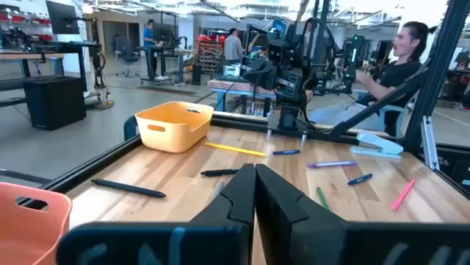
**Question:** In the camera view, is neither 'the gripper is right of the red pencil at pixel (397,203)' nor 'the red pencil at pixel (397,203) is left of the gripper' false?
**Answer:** No

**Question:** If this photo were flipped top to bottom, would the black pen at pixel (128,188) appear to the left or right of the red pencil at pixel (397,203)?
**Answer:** Left

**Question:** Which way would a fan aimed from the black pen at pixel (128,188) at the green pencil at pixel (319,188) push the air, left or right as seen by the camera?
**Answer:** Right

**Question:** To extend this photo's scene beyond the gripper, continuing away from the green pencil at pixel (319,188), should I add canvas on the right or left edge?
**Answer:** Left

